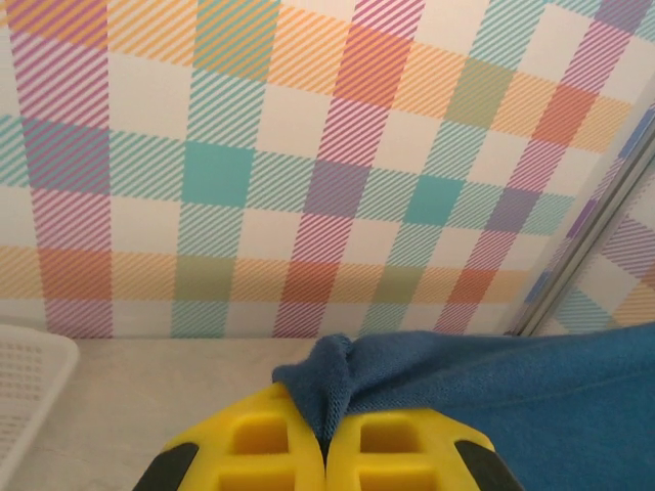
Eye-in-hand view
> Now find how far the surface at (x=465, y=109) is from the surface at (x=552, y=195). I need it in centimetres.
28.2 centimetres
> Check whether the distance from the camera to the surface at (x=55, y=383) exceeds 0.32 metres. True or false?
true
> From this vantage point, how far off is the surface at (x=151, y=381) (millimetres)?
588 millimetres
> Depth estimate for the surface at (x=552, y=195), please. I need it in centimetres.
73.5 centimetres
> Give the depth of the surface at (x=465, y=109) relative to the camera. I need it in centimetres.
58.5 centimetres
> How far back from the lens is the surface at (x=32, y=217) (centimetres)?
50.2 centimetres
